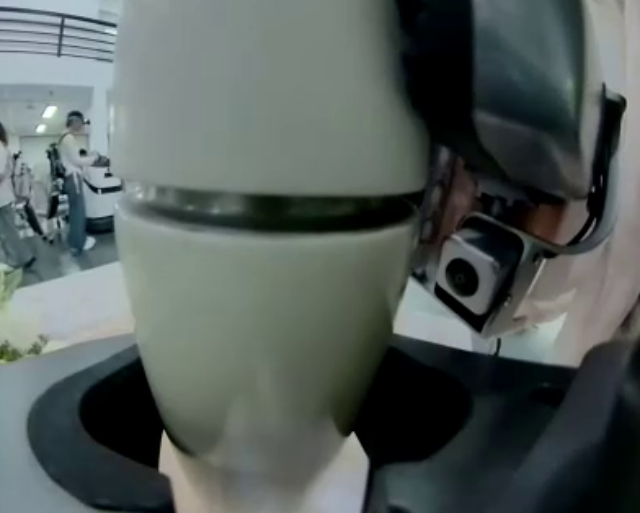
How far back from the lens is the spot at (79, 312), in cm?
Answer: Estimated at 29.0 centimeters.
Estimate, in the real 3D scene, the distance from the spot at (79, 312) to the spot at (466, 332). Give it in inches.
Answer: That's roughly 24.7 inches.
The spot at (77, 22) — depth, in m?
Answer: Approximately 1.576 meters.
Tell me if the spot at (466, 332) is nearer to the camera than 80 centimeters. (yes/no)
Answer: Yes.
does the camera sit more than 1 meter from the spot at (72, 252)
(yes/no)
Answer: Yes.
